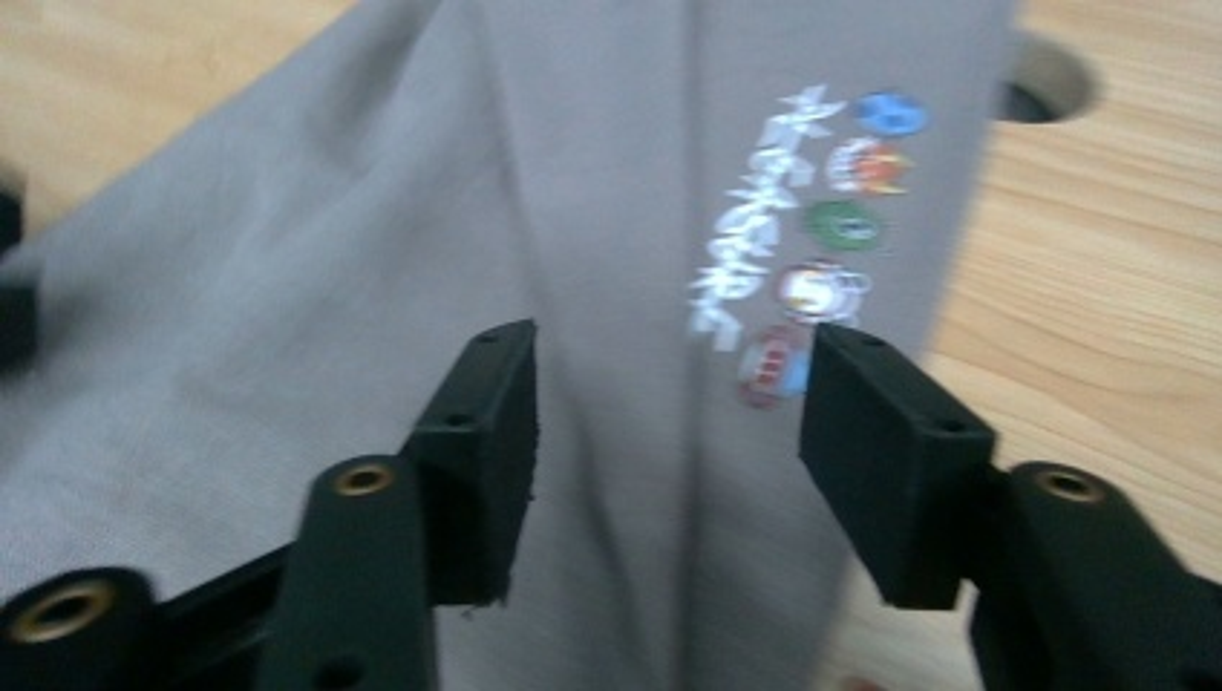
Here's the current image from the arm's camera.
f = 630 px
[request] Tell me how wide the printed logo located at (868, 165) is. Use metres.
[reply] Something like 0.022 metres.
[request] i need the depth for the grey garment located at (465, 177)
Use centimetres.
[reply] Depth: 17.3 centimetres.
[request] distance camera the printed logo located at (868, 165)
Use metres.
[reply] It's roughly 0.171 metres from the lens.
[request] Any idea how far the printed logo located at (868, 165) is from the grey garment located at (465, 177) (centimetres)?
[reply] My estimate is 11.1 centimetres.
